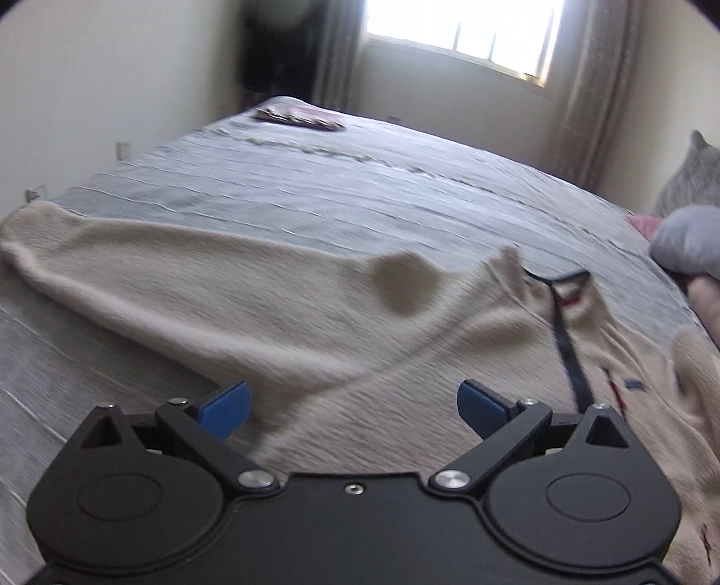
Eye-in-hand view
Is the spot at pixel <430, 251> or is the spot at pixel <320, 117> the farther one from the camera?
A. the spot at pixel <430, 251> B. the spot at pixel <320, 117>
B

Is the spot at pixel <630, 229> or is the spot at pixel <270, 389> the farther one from the camera?
A. the spot at pixel <270, 389> B. the spot at pixel <630, 229>
B

Is the spot at pixel <287, 60> or is the spot at pixel <413, 362> the farther one from the camera?
A. the spot at pixel <413, 362> B. the spot at pixel <287, 60>
B

Range to the spot at pixel <273, 150>?
A. 74 centimetres B. 34 centimetres
A

I need the actual distance from the spot at pixel <320, 117> to the spot at pixel <430, 251>, not the on-screen one.
A. 45 centimetres B. 86 centimetres C. 12 centimetres D. 24 centimetres
B

